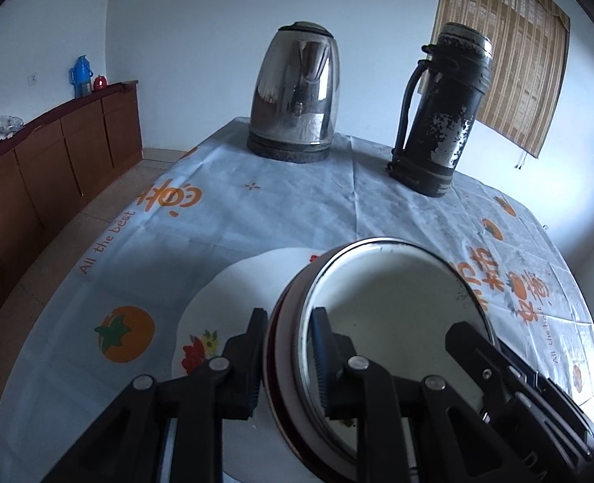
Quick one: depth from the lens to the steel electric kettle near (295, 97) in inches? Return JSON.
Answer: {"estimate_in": 14}
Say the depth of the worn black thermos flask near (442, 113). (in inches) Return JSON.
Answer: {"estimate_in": 13}
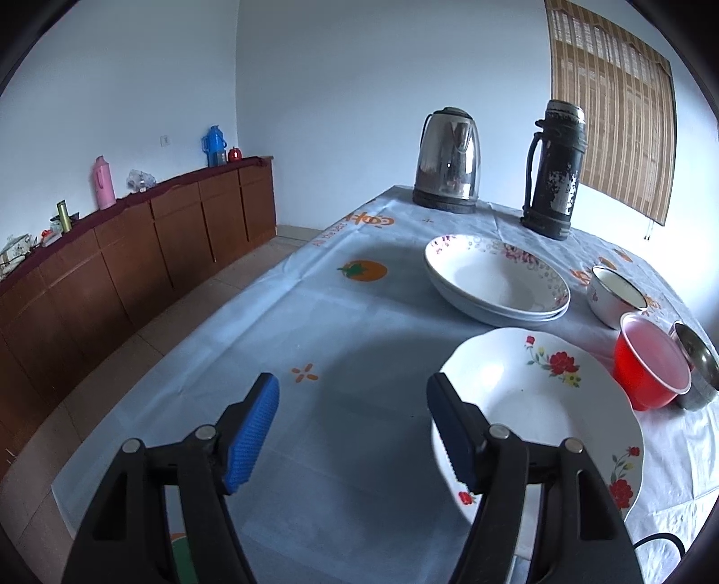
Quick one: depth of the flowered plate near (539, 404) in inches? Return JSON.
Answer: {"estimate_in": 6}
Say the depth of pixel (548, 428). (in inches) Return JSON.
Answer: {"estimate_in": 6}
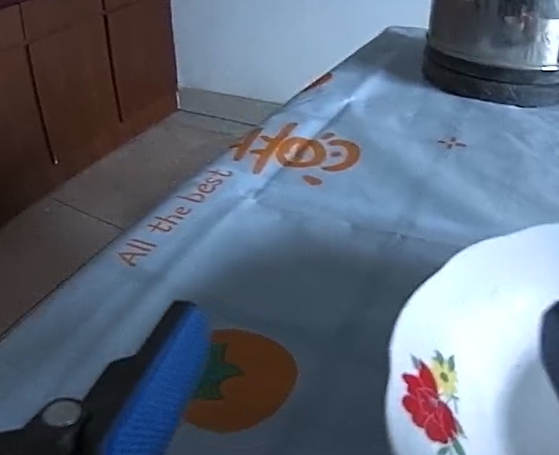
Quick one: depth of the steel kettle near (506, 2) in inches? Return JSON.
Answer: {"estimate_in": 15}
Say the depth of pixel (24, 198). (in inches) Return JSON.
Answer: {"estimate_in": 71}
